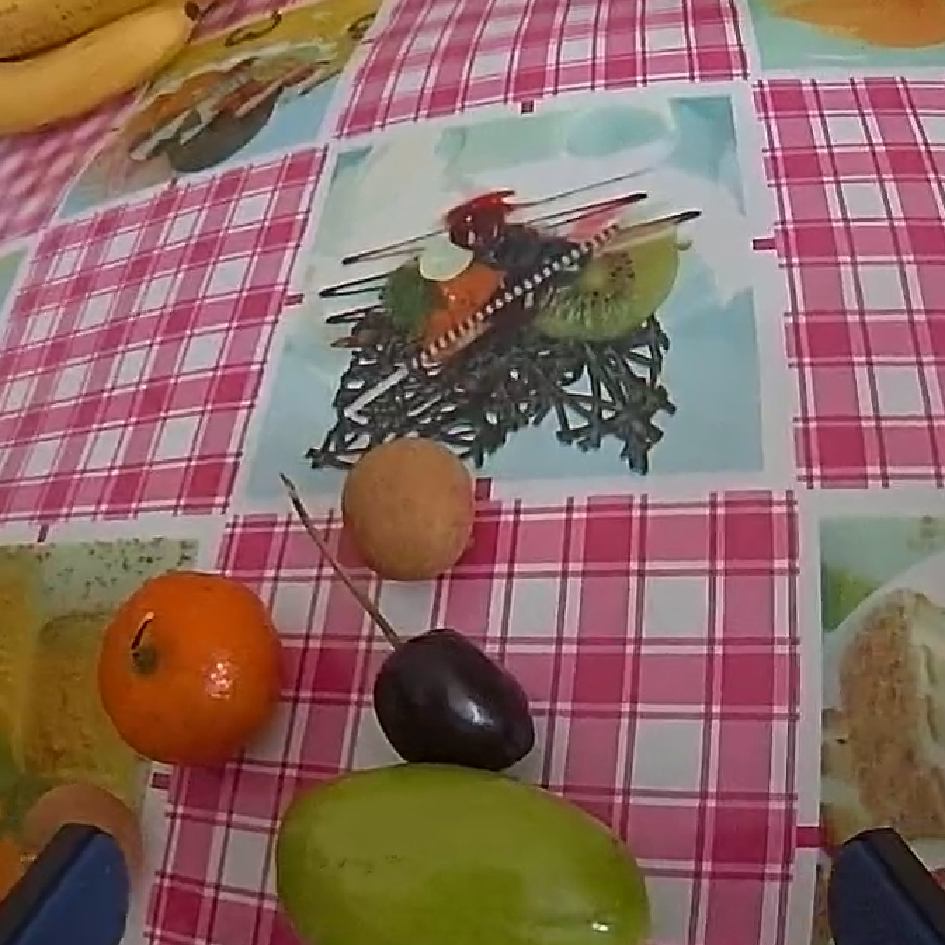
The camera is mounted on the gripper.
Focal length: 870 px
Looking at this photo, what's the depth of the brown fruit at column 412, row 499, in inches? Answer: 6.1 in
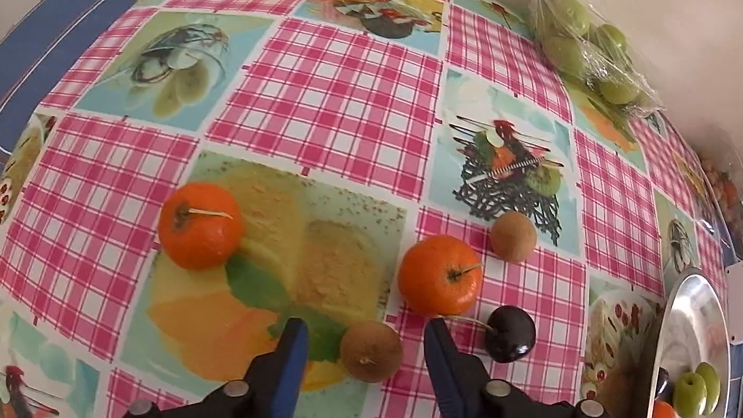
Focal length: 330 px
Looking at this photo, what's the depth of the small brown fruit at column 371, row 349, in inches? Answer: 4.7 in
